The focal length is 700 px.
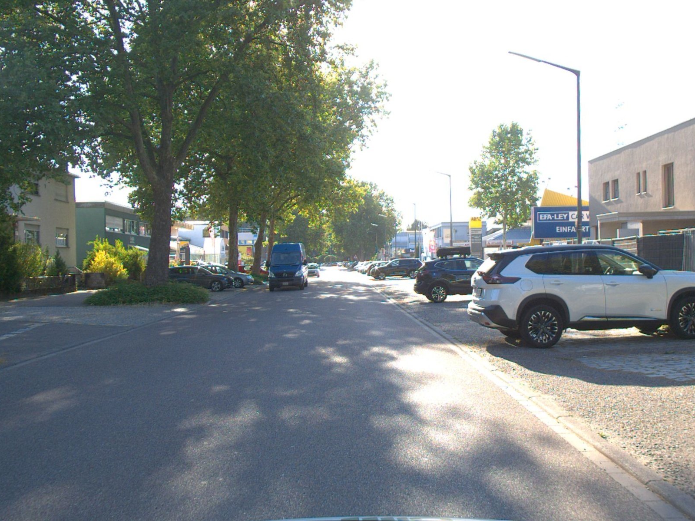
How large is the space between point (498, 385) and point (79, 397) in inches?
185

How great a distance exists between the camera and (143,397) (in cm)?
728

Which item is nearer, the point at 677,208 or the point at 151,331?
the point at 151,331

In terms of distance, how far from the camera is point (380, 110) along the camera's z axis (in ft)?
168

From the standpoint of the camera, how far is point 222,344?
12190 mm

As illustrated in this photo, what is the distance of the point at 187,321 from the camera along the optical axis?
18.8 metres

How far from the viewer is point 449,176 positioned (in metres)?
58.9

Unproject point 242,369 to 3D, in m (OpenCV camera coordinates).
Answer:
(-1.37, 1.36, 9.16)

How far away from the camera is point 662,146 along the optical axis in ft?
126

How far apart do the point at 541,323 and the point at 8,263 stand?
2725 centimetres

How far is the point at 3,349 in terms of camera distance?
39.8ft

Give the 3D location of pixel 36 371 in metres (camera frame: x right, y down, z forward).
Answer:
(-4.22, 1.44, 9.60)

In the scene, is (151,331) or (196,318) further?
(196,318)

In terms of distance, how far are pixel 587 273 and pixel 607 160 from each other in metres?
37.1

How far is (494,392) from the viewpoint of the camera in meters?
7.61

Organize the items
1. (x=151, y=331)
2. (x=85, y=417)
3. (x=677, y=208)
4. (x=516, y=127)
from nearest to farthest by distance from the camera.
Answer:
(x=85, y=417) → (x=151, y=331) → (x=677, y=208) → (x=516, y=127)

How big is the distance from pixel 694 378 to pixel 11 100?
24.2m

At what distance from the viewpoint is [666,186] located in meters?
38.5

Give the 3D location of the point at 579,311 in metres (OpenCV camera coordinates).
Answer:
(4.03, 0.84, 12.12)

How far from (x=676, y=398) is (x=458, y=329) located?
7.88 meters

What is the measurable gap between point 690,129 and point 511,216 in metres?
34.9

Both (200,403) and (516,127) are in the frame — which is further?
(516,127)

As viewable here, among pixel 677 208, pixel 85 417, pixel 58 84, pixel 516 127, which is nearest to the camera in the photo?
pixel 85 417
